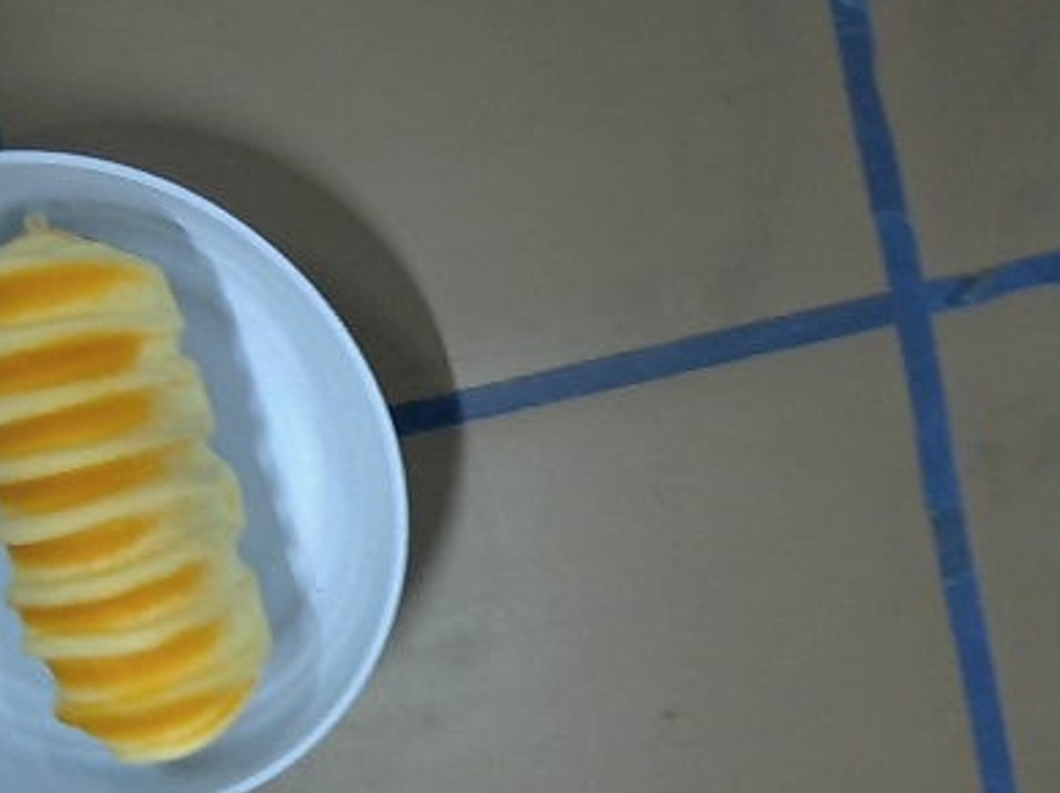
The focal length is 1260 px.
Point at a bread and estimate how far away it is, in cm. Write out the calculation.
Location: (88, 410)
Edges: (30, 219), (186, 753)
Size in the image = sqrt((186 - 30)^2 + (753 - 219)^2) = 556 px
Actual size: about 15.6 cm
Depth = focal length * actual size / size in the image = 1260 * 15.6 / 556 = 35.4 cm
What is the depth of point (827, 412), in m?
0.36
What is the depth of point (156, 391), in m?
0.34
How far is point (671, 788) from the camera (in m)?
0.40
